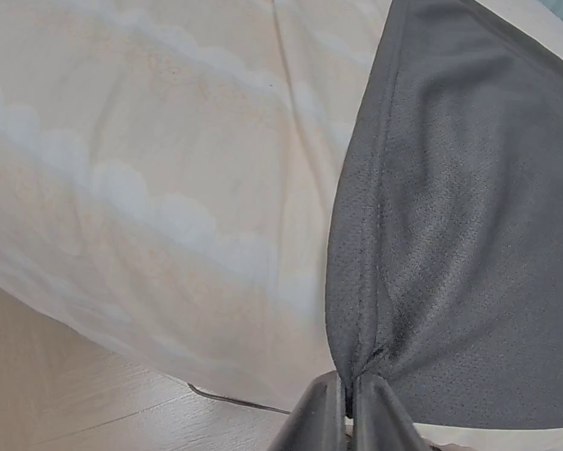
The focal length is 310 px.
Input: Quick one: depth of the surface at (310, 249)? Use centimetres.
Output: 11.2
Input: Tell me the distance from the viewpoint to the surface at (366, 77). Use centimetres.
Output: 16.6
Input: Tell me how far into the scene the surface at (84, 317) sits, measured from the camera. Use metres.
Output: 0.173
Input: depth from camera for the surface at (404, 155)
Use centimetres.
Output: 14.1
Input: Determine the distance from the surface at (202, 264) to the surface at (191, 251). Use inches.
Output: 0.2
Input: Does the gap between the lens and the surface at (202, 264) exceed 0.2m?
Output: no
